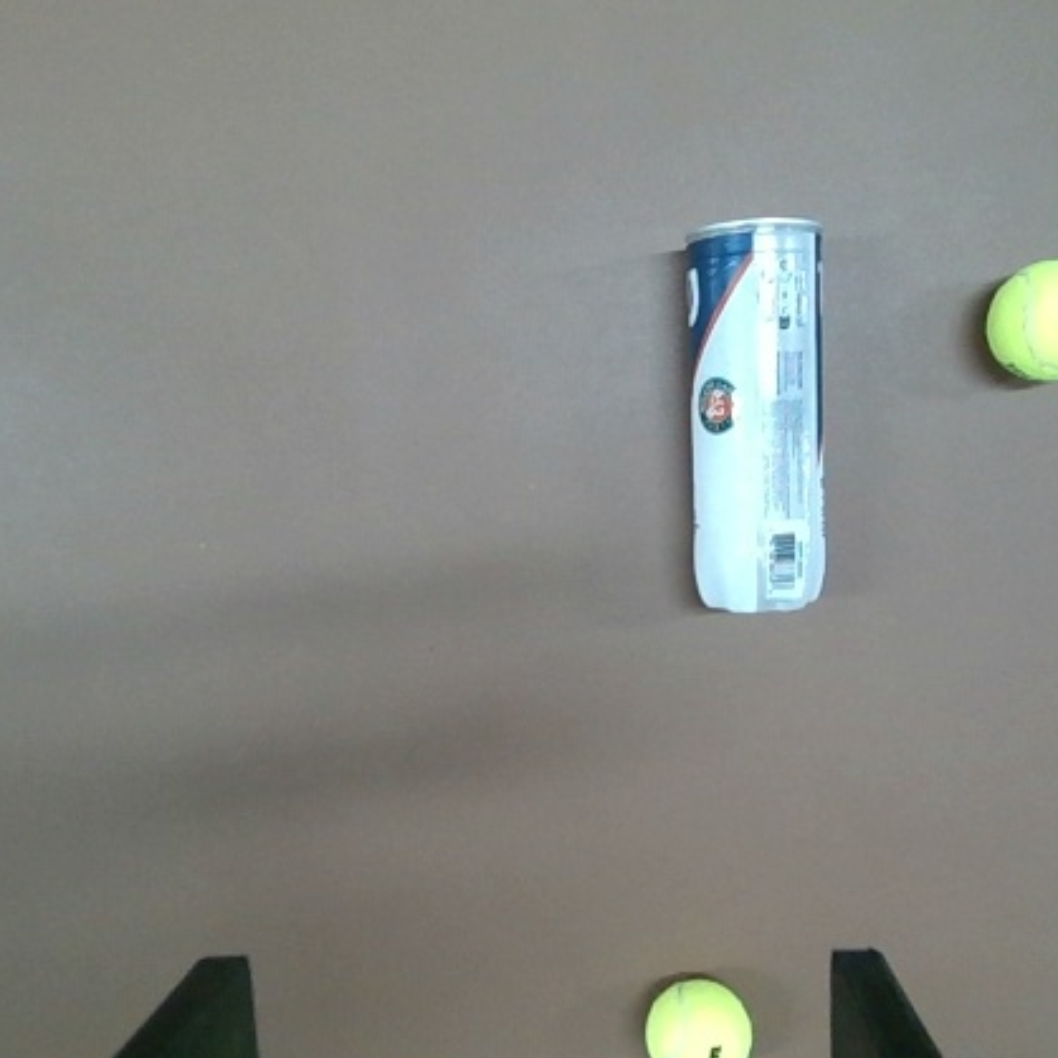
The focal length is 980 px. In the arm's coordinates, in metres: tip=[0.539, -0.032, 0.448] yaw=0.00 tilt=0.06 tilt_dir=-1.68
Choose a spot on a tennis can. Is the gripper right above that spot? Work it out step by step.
Tennis can: pixel (755, 418)
Going straight down, the gripper lands at: (588, 580)
Error right in the picture ~ 0.093 m
Error up in the picture ~ 0.097 m
Picture right, in the arm's axes = (cos(yaw), sin(yaw)) = (cos(0.00), sin(0.00)) = (1.000, 0.000)
Picture up, in the arm's axes = (-sin(yaw), cos(yaw)) = (0.000, 1.000)
Move = error right * picture right + error up * picture up = 0.093 * (1.000, 0.000) + 0.097 * (0.000, 1.000) = (0.093, 0.097) m
Goal = tip + move = (0.539, -0.032) + (0.093, 0.097) = (0.632, 0.065) m
Length of the move = sqrt(0.093**2 + 0.097**2) = 0.134 m
Lined up (within 0.02 m)? 0.134 >= 0.02, so no
